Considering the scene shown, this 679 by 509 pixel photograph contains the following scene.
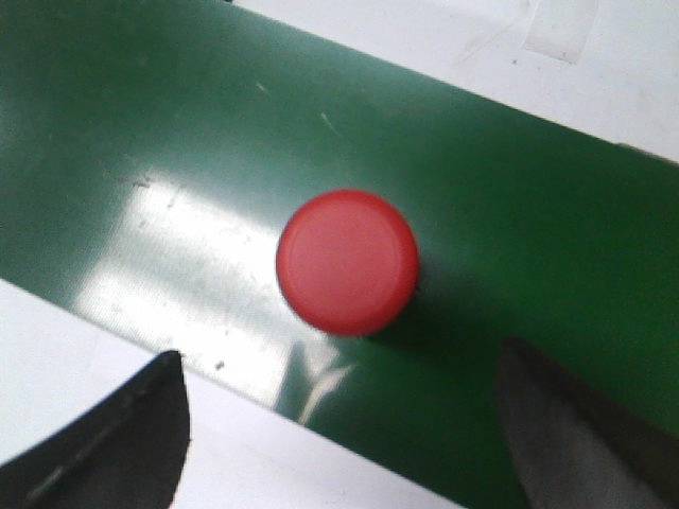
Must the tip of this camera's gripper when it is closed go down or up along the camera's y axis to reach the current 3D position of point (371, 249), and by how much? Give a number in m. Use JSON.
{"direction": "up", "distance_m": 0.030}

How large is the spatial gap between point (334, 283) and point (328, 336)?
0.083 meters

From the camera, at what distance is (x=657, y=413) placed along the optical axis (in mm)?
192

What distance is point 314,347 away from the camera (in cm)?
20.7

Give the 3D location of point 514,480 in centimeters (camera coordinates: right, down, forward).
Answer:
(6.5, 8.8, 19.3)

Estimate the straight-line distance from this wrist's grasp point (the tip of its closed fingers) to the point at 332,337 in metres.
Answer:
0.091

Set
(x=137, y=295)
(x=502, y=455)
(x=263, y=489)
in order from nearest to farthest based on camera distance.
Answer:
1. (x=502, y=455)
2. (x=137, y=295)
3. (x=263, y=489)

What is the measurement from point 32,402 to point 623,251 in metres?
0.300

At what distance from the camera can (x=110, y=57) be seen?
23.3 centimetres

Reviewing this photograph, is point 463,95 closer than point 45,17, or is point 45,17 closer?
point 463,95

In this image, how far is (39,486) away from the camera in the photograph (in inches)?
2.62

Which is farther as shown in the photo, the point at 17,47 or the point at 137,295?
the point at 17,47

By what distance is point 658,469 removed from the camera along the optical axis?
66mm

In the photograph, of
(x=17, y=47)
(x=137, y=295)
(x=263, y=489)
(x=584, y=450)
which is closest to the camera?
(x=584, y=450)

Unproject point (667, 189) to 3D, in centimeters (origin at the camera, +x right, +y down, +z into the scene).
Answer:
(12.7, -2.0, 20.2)

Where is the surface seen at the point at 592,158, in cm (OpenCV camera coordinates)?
(10.0, -3.3, 20.6)

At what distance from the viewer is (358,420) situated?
20.1 cm

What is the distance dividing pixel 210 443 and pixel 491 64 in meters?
0.249

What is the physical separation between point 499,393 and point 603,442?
1.68 inches

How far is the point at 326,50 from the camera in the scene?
22.3cm

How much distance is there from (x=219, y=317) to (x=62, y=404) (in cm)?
13.7

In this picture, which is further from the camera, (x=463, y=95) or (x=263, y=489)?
(x=263, y=489)

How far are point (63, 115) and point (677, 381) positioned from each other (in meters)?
0.269

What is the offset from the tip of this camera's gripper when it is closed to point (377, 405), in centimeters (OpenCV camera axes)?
(1.3, 3.1, 8.5)

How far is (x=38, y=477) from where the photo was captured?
0.069 m

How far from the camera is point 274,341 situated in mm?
209

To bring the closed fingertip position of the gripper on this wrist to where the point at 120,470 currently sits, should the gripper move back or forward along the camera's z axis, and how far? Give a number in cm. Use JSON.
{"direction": "back", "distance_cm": 3.4}
